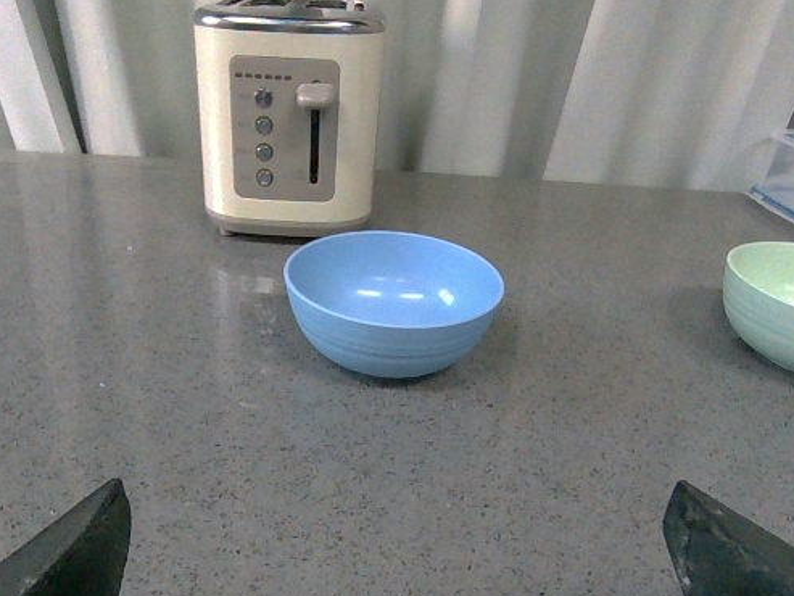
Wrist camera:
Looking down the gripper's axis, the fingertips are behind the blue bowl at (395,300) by 35.3 cm.
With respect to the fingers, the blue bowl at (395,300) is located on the right.
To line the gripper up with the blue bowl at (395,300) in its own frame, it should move 3.9 cm right and 12.2 cm down.
